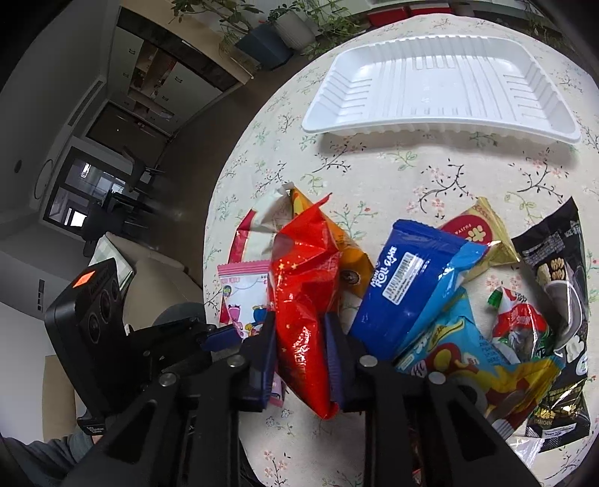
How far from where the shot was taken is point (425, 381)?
60 millimetres

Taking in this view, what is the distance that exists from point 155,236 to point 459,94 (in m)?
2.904

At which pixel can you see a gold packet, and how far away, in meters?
[479,232], 0.103 meters

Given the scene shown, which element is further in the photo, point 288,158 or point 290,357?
point 288,158

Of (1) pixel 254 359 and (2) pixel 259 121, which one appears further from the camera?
(2) pixel 259 121

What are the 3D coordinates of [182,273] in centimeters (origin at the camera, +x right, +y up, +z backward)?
(-61.0, -6.7, -108.8)

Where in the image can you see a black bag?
[562,284]

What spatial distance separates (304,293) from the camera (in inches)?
4.35

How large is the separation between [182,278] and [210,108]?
122.33 inches

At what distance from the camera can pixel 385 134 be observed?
7.48 inches

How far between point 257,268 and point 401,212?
0.376ft

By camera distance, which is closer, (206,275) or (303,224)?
(303,224)

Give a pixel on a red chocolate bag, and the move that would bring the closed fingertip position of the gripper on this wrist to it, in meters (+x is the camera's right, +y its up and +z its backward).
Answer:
(303, 299), offset (0.001, 0.018, 0.021)

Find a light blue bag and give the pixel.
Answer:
[476,363]

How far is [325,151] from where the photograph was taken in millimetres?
233

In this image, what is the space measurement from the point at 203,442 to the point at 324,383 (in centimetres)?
6.7

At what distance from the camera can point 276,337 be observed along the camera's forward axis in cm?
10.0

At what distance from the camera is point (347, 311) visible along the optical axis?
15.4 centimetres

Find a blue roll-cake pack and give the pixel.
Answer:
[407,277]

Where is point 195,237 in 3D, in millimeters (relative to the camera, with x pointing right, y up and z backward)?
(-790, 171, -1603)

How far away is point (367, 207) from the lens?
0.182m

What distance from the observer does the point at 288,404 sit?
0.518 feet
